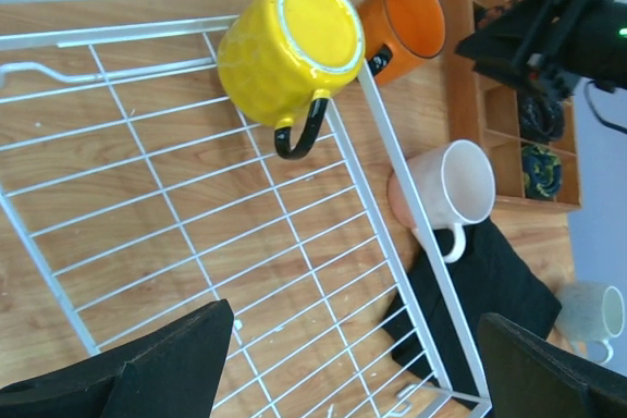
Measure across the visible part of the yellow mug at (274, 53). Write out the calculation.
Real span ≈ 8.9 cm
Edge pixels: (231, 26), (335, 91)
Span in the image = sqrt((335 - 231)^2 + (91 - 26)^2) = 123 px
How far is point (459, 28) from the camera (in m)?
0.548
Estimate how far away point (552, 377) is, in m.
0.091
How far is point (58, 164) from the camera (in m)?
0.301
